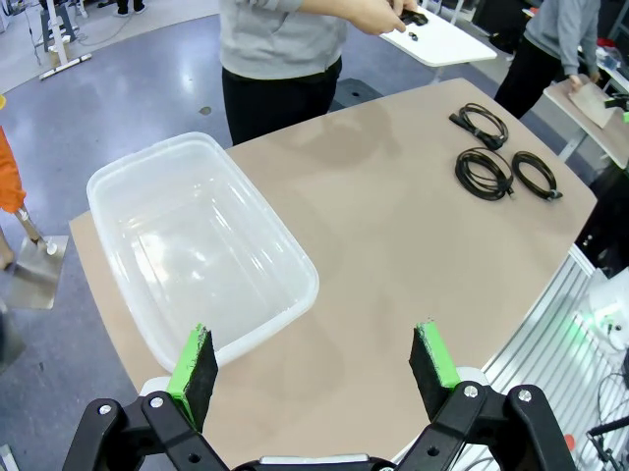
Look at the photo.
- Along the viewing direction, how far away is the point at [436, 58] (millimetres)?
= 1097
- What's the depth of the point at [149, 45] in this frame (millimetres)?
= 2480
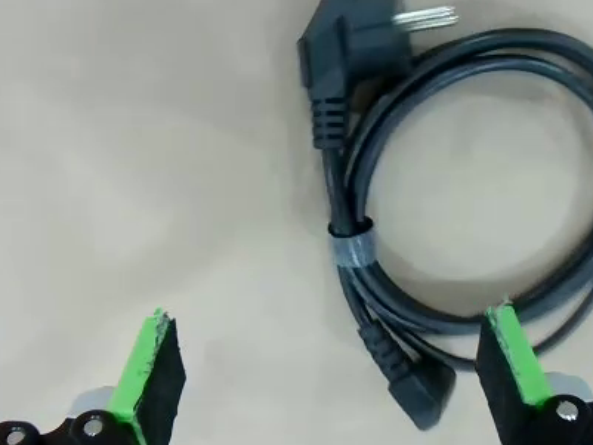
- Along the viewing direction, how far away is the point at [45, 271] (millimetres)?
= 222
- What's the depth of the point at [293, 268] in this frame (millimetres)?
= 226
